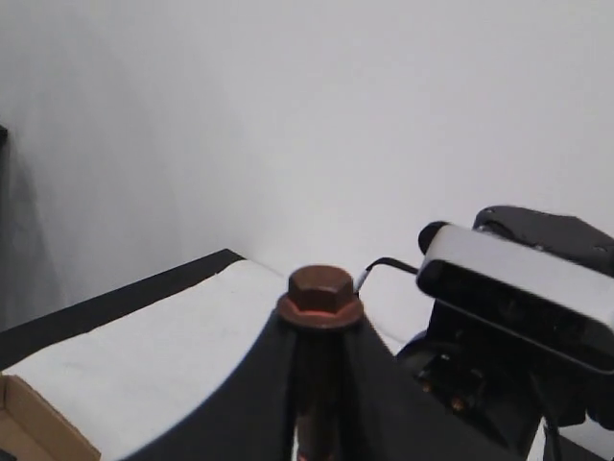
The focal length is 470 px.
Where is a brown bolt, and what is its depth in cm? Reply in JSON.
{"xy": [320, 302], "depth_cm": 10.4}
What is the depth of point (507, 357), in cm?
20.4
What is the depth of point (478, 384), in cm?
18.7
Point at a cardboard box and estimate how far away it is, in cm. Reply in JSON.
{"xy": [35, 432], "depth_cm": 48.1}
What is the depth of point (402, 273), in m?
0.801
